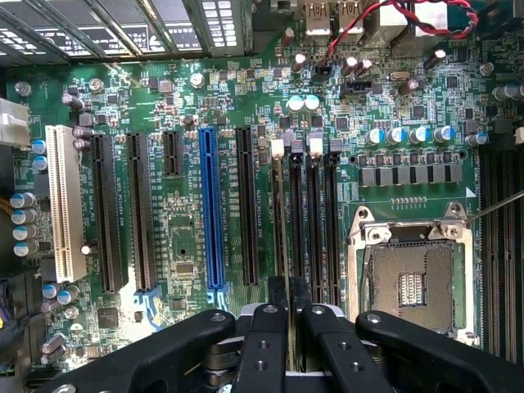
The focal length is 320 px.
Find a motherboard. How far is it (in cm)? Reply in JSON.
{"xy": [188, 180], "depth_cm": 19.0}
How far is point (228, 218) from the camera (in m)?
0.19
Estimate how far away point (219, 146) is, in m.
0.19
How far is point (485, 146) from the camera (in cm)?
18.9
